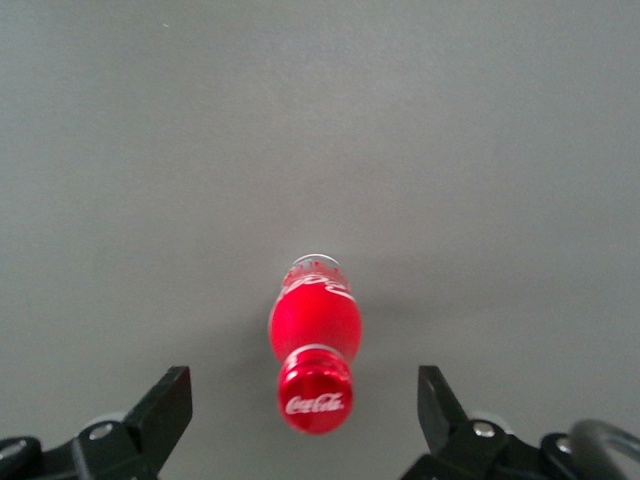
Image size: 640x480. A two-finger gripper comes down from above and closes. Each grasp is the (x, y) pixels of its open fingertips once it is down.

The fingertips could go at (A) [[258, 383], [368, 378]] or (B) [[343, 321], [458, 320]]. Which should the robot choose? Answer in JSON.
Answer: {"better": "A", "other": "finger_hits_object"}

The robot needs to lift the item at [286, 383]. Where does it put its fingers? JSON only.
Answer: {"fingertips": [[256, 369], [370, 362]]}

